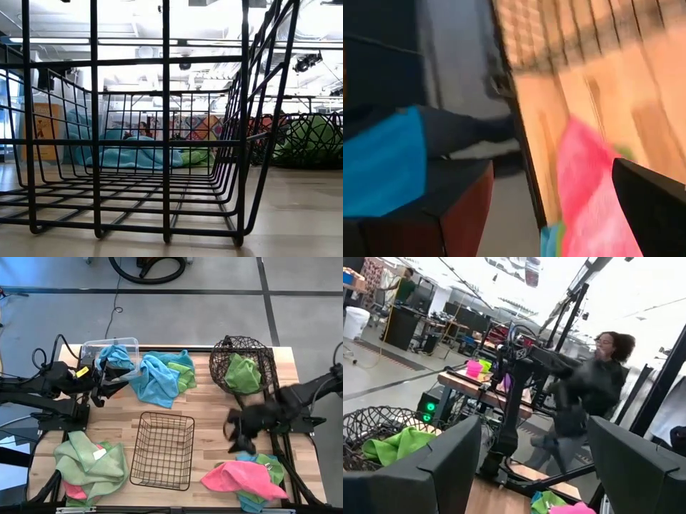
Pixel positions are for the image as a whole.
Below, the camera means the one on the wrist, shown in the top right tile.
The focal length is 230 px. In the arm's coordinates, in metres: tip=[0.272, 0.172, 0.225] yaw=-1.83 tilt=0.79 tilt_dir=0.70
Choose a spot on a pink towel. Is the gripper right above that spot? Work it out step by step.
Pink towel: at (593, 200)
Where the gripper would land: (661, 152)
Gap right in the picture ≈ -0.073 m
Gap up in the picture ≈ -0.063 m
Picture right, in the arm's axes = (cos(yaw), sin(yaw)) = (cos(-1.83), sin(-1.83)) = (-0.256, -0.967)
Picture up, in the arm's axes = (-sin(yaw), cos(yaw)) = (0.967, -0.256)
Move = gap right × picture right + gap up × picture up = -0.073 × (-0.256, -0.967) + (-0.063) × (0.967, -0.256) = (-0.042, 0.087) m
Goal = tip + move = (0.272, 0.172) + (-0.042, 0.087) = (0.230, 0.259) m
Length of the move = √((-0.042)² + 0.087²) = 0.097 m
Lined up (within 0.02 m)? 0.097 ≥ 0.02, so no
